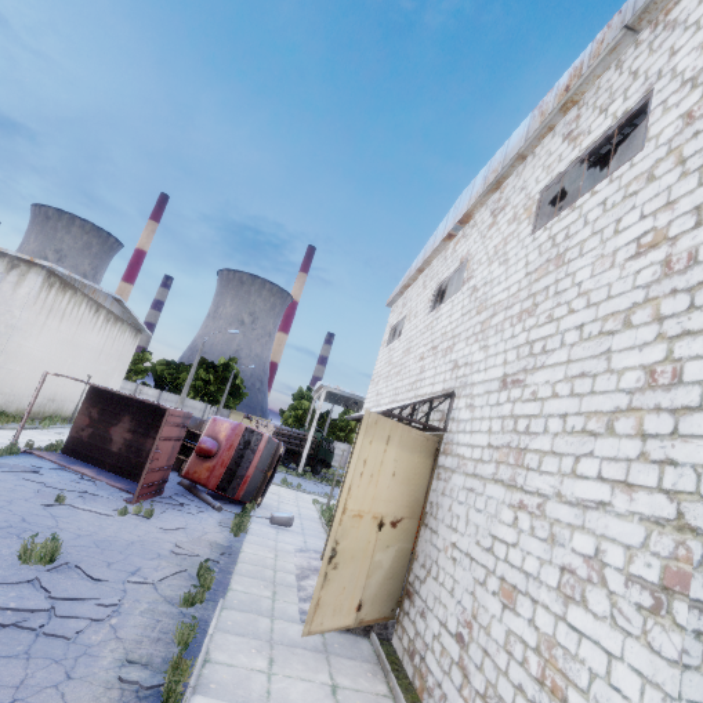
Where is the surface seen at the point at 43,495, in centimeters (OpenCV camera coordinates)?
(-837, 393, 1264)

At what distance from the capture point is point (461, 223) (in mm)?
13567

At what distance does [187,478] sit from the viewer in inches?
718

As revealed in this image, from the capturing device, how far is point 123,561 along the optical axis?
961 cm

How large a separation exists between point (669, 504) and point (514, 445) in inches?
115

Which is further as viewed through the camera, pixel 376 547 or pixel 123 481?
pixel 123 481

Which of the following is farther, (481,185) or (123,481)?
(123,481)

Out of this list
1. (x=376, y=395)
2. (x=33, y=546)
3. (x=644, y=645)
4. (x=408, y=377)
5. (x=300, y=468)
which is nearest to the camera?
(x=644, y=645)

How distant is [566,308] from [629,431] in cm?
245

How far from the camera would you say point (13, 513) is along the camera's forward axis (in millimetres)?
10753

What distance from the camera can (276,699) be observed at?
20.2ft

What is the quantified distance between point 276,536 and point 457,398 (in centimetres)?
908

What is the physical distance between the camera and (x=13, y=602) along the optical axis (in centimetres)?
677

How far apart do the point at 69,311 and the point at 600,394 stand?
2954 centimetres

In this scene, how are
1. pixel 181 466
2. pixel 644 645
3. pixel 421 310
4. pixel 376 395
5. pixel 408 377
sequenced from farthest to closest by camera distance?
pixel 181 466 → pixel 376 395 → pixel 421 310 → pixel 408 377 → pixel 644 645

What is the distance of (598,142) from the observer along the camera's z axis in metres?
7.08

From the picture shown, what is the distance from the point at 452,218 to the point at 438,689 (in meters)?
12.4

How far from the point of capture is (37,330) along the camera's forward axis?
2475 centimetres

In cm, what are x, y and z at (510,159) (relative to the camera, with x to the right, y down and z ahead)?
(382, -458, 1035)

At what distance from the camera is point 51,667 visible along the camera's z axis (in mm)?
5681

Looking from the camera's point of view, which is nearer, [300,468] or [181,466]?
[181,466]

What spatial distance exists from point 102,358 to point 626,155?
113ft

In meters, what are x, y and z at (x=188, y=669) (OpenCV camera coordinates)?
(-2.10, 4.14, 5.88)
